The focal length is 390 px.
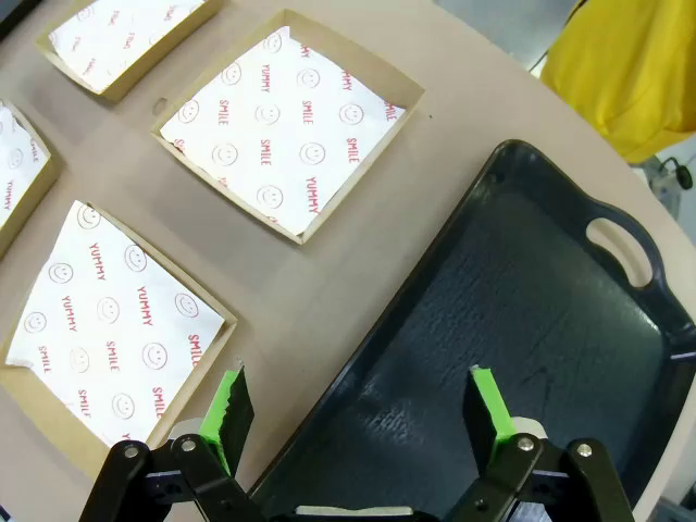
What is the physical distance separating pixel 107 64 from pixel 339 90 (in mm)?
203

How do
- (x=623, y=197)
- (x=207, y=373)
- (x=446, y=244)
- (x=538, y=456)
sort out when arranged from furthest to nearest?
1. (x=623, y=197)
2. (x=446, y=244)
3. (x=207, y=373)
4. (x=538, y=456)

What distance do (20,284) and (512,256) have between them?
1.224ft

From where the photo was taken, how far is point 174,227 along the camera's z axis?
0.25m

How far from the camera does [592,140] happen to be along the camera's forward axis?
311 millimetres

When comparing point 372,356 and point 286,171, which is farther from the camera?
point 286,171

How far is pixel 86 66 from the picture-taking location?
0.838 feet

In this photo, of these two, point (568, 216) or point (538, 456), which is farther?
point (568, 216)

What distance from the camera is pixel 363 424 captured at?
0.780 ft

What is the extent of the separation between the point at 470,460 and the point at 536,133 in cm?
26.9

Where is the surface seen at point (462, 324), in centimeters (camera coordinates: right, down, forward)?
(7.7, 3.7, 25.9)

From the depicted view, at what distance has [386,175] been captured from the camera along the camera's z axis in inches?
10.80

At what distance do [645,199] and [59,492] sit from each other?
57.8 centimetres

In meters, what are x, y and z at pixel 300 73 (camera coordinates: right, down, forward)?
(-0.037, -0.153, 0.279)

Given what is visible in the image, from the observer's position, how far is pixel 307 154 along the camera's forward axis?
0.879ft

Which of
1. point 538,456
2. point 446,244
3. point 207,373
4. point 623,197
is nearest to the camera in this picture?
point 538,456

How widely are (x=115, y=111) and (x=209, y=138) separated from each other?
0.09 m

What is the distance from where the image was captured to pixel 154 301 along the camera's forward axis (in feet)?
0.77

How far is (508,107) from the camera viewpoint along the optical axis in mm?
301

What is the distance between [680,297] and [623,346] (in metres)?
0.11

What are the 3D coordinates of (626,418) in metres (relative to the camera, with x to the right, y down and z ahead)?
(0.242, 0.129, 0.266)

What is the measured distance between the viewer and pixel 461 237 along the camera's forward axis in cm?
26.8
